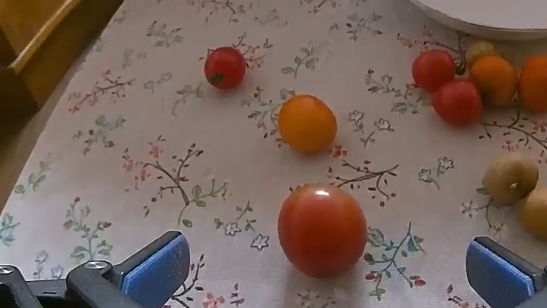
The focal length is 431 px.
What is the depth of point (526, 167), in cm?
20.4
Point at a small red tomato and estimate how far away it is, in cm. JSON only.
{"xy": [224, 66], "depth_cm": 28.6}
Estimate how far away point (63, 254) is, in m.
0.215
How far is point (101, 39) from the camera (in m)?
0.370
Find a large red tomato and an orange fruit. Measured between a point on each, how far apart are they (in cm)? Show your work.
Large red tomato: pixel (322, 230), depth ~ 18.1 cm
Orange fruit: pixel (308, 123), depth ~ 24.2 cm
Offset in the image plane ~ 4.9 cm
Depth offset = 24.2 - 18.1 = 6.1 cm
Distance = sqrt(offset in the image plane**2 + depth offset**2) = sqrt(4.9**2 + 6.1**2) = 7.8 cm
